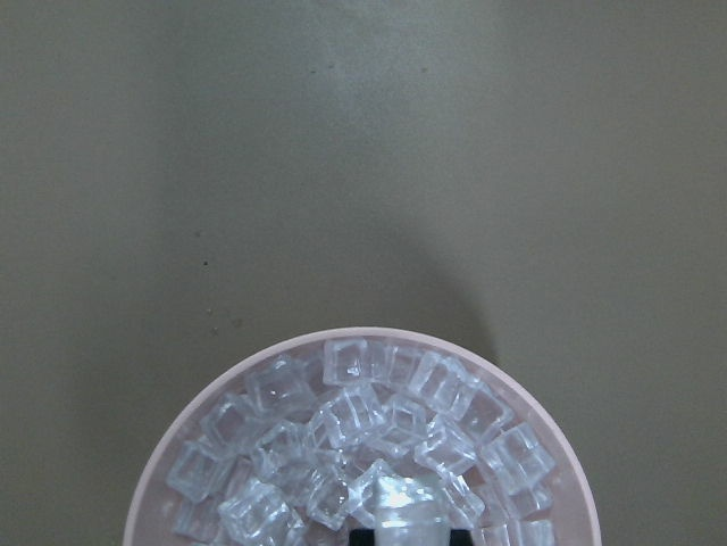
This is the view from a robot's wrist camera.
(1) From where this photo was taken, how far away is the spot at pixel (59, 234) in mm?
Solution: It's roughly 305 millimetres from the lens.
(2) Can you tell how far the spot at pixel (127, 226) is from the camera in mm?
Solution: Somewhere near 307 millimetres.
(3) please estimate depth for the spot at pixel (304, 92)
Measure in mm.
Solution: The spot at pixel (304, 92) sits about 310 millimetres away.
